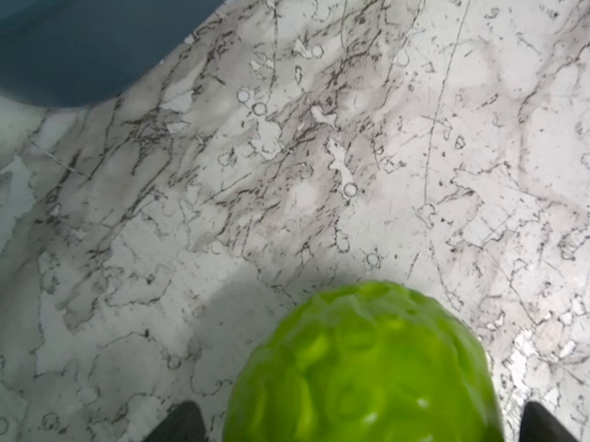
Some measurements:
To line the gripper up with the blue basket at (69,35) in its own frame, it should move 76 mm left and 76 mm up.
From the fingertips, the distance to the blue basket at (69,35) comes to 118 mm.
